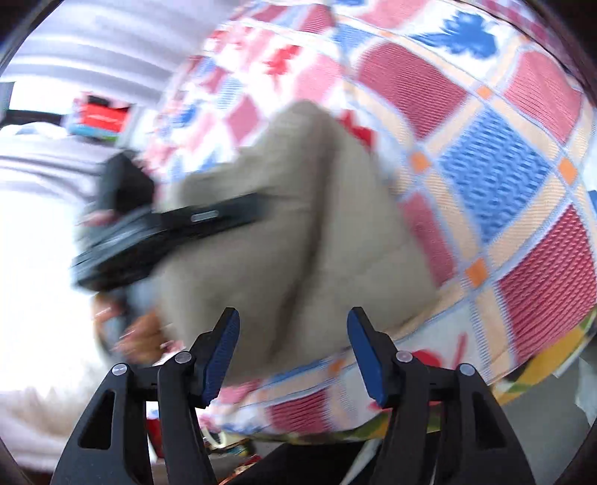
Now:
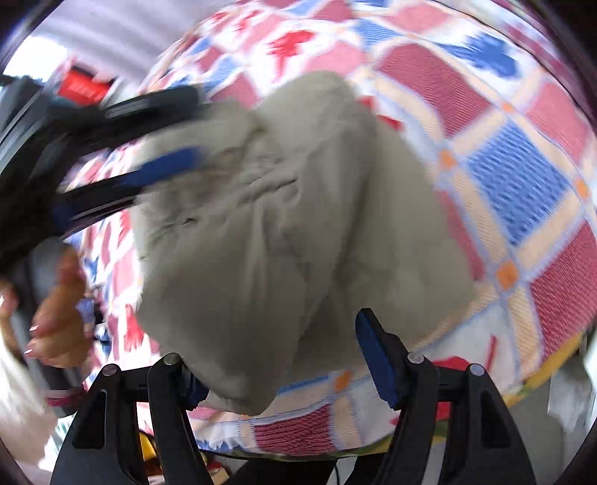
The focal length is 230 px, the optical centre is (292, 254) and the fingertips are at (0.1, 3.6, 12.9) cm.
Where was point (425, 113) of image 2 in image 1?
[396, 118]
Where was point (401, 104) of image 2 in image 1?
[375, 112]
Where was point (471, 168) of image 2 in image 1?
[444, 167]
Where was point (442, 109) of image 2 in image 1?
[415, 110]
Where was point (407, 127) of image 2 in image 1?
[380, 135]
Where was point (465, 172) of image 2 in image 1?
[437, 172]
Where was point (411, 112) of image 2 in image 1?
[384, 119]
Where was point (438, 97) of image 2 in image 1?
[411, 97]
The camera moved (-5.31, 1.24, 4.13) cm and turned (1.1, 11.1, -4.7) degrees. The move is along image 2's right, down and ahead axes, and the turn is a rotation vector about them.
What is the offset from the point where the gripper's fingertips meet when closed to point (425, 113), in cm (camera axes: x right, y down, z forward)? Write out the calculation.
Match in image 1: (396, 118)
Lens distortion: too large to triangulate
Depth by eye ~ 16.9 cm
Right of the camera ~ 13.3 cm
Down from the camera ~ -14.2 cm
From the fingertips = (right, down, depth) - fingertips = (13.3, -14.2, 16.9) - (0.1, 3.6, 12.9) = (13.2, -17.8, 4.0) cm
Between the fingers? no
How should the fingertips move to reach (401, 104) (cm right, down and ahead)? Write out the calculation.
Match in image 1: (375, 112)
Lens distortion: too large to triangulate
Depth by eye ~ 18.4 cm
Right of the camera ~ 11.6 cm
Down from the camera ~ -15.9 cm
From the fingertips = (right, down, depth) - fingertips = (11.6, -15.9, 18.4) - (0.1, 3.6, 12.9) = (11.5, -19.5, 5.5) cm
Between the fingers? no
